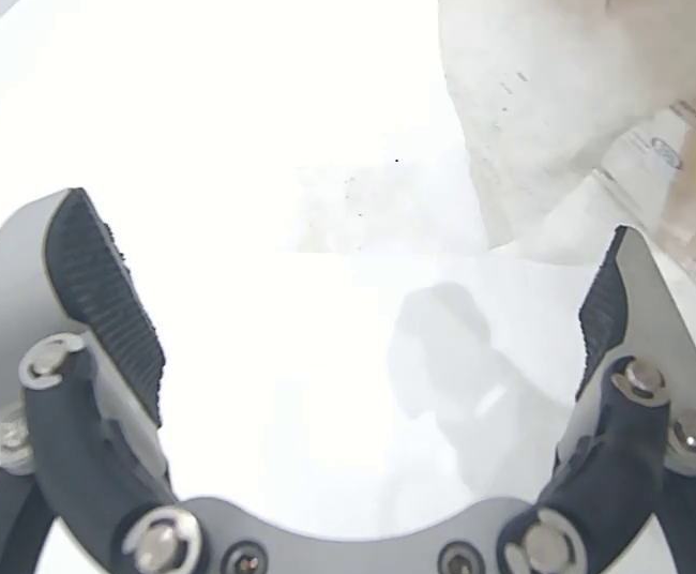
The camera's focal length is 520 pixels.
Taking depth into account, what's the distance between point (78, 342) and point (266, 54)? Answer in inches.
9.9 inches
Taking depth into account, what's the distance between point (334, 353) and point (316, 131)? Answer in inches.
4.5 inches
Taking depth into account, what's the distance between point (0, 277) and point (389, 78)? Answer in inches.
8.3 inches
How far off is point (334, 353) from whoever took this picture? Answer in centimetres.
24.3 centimetres
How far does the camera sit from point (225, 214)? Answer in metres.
0.282 metres
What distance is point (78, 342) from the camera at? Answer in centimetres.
7.9 centimetres
